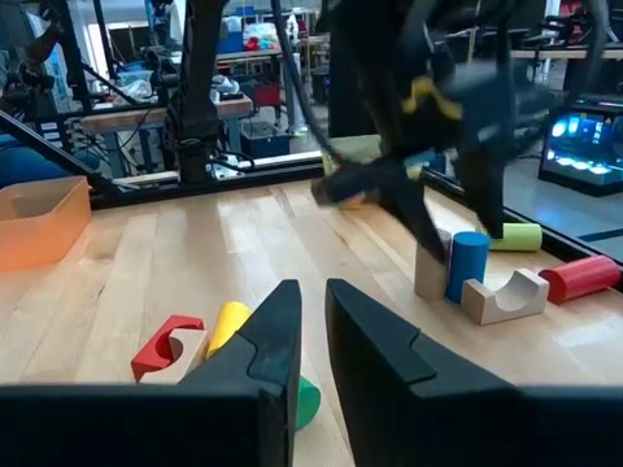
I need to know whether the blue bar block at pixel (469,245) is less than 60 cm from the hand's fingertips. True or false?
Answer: true
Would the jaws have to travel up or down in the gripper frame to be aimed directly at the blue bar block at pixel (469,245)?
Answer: down
